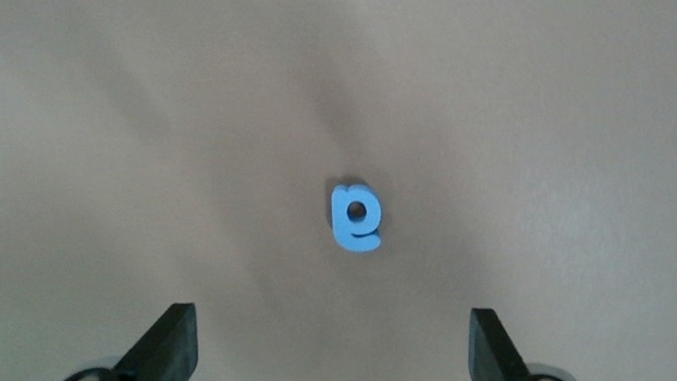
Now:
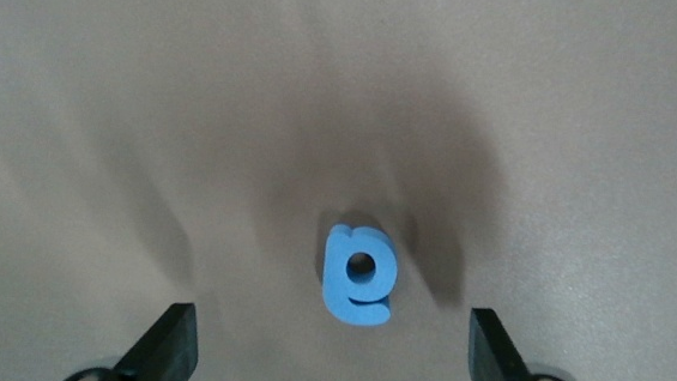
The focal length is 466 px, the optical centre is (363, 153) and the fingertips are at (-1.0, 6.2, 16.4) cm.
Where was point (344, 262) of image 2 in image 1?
[345, 210]
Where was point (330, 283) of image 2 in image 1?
[337, 224]
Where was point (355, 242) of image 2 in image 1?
[350, 194]
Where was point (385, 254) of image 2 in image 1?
[372, 200]
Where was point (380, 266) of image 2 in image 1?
[369, 209]
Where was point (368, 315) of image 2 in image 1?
[365, 244]
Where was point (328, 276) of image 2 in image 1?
[336, 219]
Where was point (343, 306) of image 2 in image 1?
[347, 239]
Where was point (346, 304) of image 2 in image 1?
[350, 238]
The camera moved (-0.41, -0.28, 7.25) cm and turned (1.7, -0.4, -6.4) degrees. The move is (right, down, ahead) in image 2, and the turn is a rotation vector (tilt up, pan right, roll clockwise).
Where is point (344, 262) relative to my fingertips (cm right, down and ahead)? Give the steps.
Same point in image 1: (345, 210)
Lens distortion: small
Without the rotation = (345, 210) rotated by (-1.7, 0.4, 6.4) degrees = (341, 222)
Disparity in y = 222 - 262 = -40 px
Pixels from centre = 222 - 153 = 69 px
Depth = (focal length * move down - pixels from centre * move ahead) / disparity = (466 * (-0.28) - 69 * 7.25) / (-40) = (-130.48 - 500.25) / (-40) = -630.73 / (-40) = 15.8 cm
Right of the camera = (x - centre x) * depth / focal length = (344 - 363) * 15.8 / 466 = -0.6 cm
Down from the camera = (y - centre y) * depth / focal length = (262 - 153) * 15.8 / 466 = 3.7 cm
Offset = (right, down, depth) - fingertips = (-0.6, 3.7, 15.8) - (-1.0, 6.2, 16.4) = (0.4, -2.5, -0.6) cm
If I closed now, would that point be between the fingertips? no
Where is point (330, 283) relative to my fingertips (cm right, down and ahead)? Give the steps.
Same point in image 1: (337, 224)
Lens distortion: small
Without the rotation = (337, 224) rotated by (-1.7, 0.4, 6.4) degrees = (332, 235)
Disparity in y = 235 - 283 = -48 px
Pixels from centre = 235 - 153 = 82 px
Depth = (focal length * move down - pixels from centre * move ahead) / disparity = (466 * (-0.28) - 82 * 7.25) / (-48) = (-130.48 - 594.5) / (-48) = -724.98 / (-48) = 15.1 cm
Right of the camera = (x - centre x) * depth / focal length = (330 - 363) * 15.1 / 466 = -1.1 cm
Down from the camera = (y - centre y) * depth / focal length = (283 - 153) * 15.1 / 466 = 4.2 cm
Offset = (right, down, depth) - fingertips = (-1.1, 4.2, 15.1) - (-1.0, 6.2, 16.4) = (-0.1, -2.0, -1.3) cm
If I closed now, would that point be between the fingertips? no
